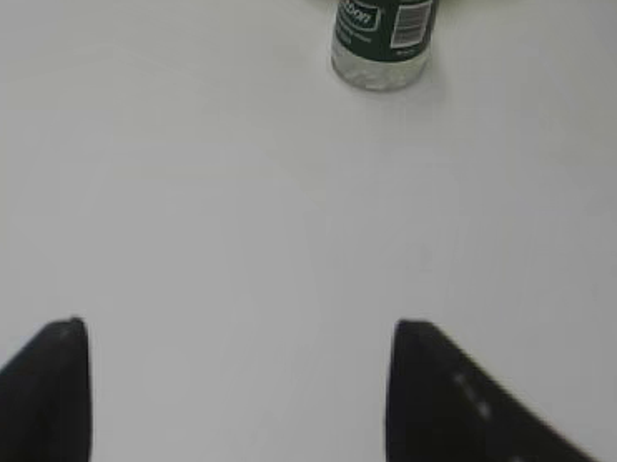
Guess how far pixel 110,331 is from the lens.
(A) 5.3 centimeters
(B) 38.3 centimeters
(C) 10.2 centimeters
(D) 19.8 centimeters
B
From the camera, how far is pixel 486,153?
(A) 47.6 centimeters
(B) 27.6 centimeters
A
What's the distance to pixel 316,401 from the camera position?
(A) 25.1 centimeters
(B) 16.9 centimeters
(C) 11.3 centimeters
(D) 37.4 centimeters
D
Pixel 343,309 — depth?
(A) 76.7 centimeters
(B) 11.2 centimeters
(C) 21.3 centimeters
(D) 40.4 centimeters
D
